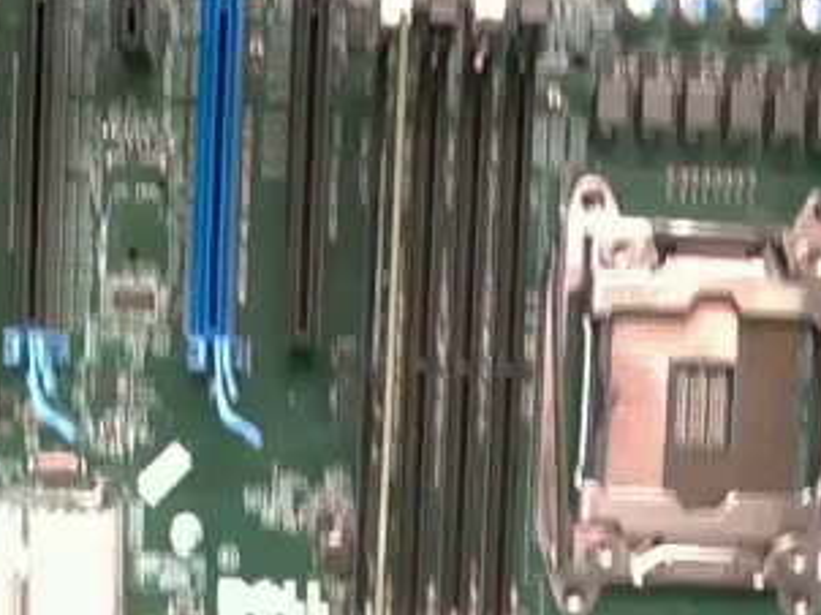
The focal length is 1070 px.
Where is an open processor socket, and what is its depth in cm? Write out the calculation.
Position in the image: (705, 404)
Endpoints: (692, 582), (705, 223)
Size in pixels = √((705 − 692)² + (582 − 223)²) = 359 px
Actual size ≈ 8.5 cm
Depth = focal length × actual size ÷ size in pixels = 1070 × 8.5 ÷ 359 = 25.3 cm
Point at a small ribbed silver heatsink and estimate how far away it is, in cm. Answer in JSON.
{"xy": [28, 594], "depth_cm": 24.5}
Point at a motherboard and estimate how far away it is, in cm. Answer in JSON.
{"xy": [300, 534], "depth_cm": 25.4}
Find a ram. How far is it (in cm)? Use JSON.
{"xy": [392, 341], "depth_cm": 25.0}
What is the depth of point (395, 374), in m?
0.250
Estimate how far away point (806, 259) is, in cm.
25.1
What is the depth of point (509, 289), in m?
0.251
